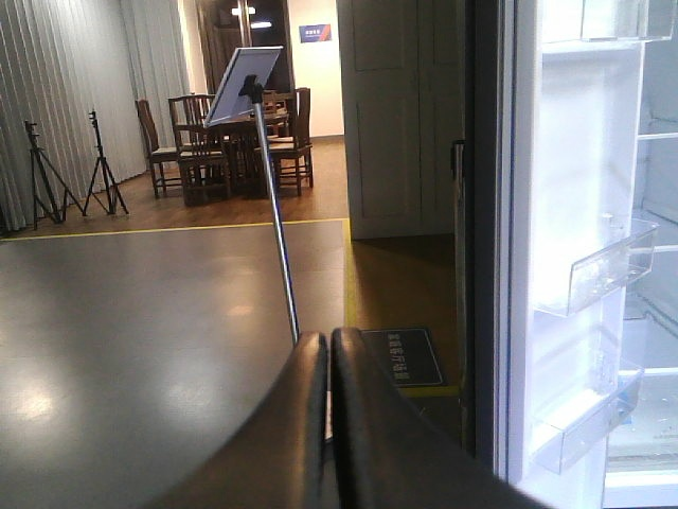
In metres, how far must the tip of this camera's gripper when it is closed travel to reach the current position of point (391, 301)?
2.43

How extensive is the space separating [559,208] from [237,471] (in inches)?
30.17

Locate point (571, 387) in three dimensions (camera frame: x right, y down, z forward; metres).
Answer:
(0.378, 0.241, 0.818)

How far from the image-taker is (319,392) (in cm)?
8.8

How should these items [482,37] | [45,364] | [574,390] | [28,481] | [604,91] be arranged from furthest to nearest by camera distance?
[45,364] > [28,481] > [574,390] > [604,91] > [482,37]

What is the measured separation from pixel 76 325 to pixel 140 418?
39.43 inches

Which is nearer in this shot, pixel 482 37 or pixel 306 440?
pixel 306 440

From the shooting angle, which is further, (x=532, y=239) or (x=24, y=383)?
(x=24, y=383)

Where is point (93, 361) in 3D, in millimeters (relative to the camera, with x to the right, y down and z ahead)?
(-960, 533, 2171)

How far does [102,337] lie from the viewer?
2.39 m

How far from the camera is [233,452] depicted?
0.07 meters

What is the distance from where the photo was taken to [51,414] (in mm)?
1830

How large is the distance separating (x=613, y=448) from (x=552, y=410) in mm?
226

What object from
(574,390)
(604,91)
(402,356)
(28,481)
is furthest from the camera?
(402,356)

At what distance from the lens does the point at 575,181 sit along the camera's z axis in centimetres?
74.6

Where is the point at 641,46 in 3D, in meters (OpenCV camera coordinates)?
(0.423, -0.250, 0.710)

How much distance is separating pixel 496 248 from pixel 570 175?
0.537ft

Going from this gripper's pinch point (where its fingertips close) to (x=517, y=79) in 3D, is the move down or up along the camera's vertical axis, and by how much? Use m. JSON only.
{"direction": "up", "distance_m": 0.213}

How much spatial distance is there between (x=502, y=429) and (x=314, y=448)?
770mm

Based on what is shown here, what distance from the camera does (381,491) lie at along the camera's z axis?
0.06m

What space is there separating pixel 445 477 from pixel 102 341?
2524 mm

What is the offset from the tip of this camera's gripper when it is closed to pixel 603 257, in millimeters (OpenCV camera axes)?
(373, 4, 594)

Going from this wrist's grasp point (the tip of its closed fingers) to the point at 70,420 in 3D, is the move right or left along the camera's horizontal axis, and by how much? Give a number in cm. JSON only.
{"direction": "left", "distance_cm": 86.8}

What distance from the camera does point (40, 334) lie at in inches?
97.86

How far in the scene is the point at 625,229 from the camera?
0.76 meters

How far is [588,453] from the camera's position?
81.6 cm

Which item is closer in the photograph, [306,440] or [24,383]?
[306,440]
